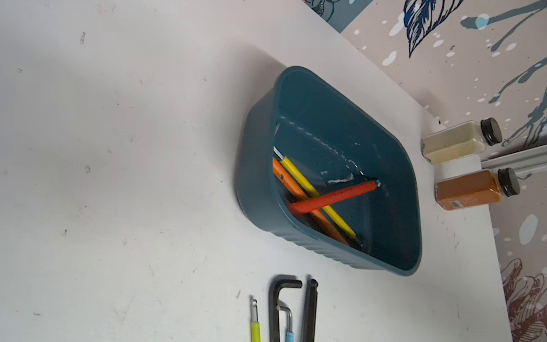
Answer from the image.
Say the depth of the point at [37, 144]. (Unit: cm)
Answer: That's 20.2 cm.
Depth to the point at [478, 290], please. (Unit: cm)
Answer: Depth: 66.1 cm.
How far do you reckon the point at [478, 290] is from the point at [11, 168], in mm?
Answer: Best guess: 762 mm.
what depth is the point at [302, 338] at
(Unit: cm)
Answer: 32.8 cm from the camera.
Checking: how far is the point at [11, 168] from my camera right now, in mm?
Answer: Roughly 186 mm.
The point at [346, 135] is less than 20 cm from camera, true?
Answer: no
